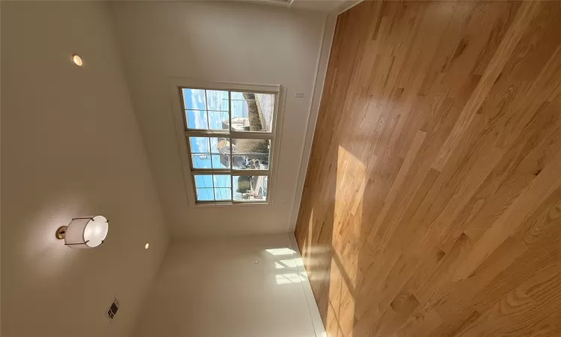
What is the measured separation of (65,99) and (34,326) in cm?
136

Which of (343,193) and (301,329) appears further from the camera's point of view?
(301,329)

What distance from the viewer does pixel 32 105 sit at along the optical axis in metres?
1.22

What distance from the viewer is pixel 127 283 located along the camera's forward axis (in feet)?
7.60

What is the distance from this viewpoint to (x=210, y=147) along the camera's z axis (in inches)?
121

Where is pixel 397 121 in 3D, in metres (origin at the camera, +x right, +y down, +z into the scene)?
(0.73, -0.29, 1.37)

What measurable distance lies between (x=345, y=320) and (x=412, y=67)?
2.17m

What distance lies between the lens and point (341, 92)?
84.8 inches

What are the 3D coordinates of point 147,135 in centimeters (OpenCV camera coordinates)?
(-163, -40, 269)

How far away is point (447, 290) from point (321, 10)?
246 centimetres

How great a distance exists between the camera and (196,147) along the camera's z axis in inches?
119

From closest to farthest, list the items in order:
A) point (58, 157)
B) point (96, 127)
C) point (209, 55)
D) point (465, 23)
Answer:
1. point (465, 23)
2. point (58, 157)
3. point (96, 127)
4. point (209, 55)

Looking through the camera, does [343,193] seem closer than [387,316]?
No

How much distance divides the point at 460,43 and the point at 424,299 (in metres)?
1.30

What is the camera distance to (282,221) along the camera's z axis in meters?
3.95

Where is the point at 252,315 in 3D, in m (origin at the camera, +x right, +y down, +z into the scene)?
(-0.36, 1.86, 2.79)

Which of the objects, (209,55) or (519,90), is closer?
(519,90)

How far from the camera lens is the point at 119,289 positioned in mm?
2150

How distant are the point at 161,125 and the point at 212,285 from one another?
227cm

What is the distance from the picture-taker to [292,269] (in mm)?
3420

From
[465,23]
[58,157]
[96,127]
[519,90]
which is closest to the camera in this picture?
[519,90]

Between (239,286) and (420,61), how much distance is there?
326 cm

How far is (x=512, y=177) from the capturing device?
2.69ft
